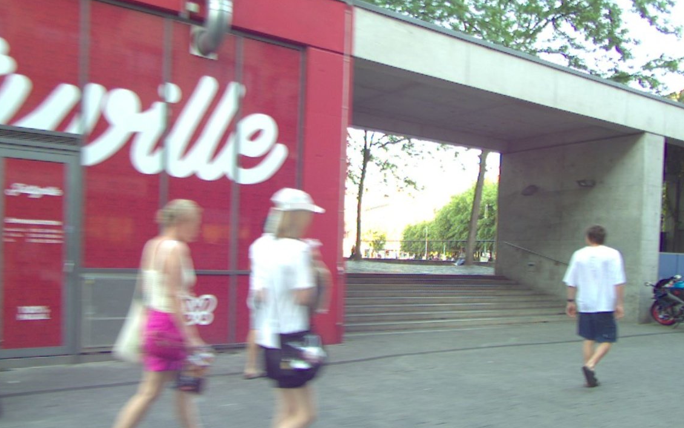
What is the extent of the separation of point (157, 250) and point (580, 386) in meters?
5.15

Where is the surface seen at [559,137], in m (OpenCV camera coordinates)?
(5.45, -1.81, 16.03)

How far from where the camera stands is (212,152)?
7.94 meters

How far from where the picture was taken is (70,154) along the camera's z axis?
22.3ft

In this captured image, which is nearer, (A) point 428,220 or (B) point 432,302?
(B) point 432,302

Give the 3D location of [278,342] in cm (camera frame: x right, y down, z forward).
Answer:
(-35, 67, 319)

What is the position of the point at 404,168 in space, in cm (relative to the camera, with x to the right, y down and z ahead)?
(329, -233, 3343)

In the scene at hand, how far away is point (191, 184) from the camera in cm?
776

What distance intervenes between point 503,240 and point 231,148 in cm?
1083

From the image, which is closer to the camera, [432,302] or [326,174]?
[326,174]

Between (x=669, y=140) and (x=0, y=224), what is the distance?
1517 centimetres

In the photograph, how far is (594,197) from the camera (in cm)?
1511

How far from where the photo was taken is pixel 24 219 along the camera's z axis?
6.47m

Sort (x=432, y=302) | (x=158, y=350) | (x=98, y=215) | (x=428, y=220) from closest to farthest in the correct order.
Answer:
(x=158, y=350) < (x=98, y=215) < (x=432, y=302) < (x=428, y=220)

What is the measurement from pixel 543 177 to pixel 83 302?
12.7 m

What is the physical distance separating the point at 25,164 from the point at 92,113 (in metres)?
0.99

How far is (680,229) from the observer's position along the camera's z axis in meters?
22.8

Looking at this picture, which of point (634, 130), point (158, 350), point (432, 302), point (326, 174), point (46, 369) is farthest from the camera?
point (634, 130)

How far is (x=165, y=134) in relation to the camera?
752cm

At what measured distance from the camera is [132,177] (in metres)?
7.26

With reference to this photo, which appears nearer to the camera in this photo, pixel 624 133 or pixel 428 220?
pixel 624 133

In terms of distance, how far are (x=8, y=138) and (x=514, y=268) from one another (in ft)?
44.3

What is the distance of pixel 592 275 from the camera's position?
6.87 metres
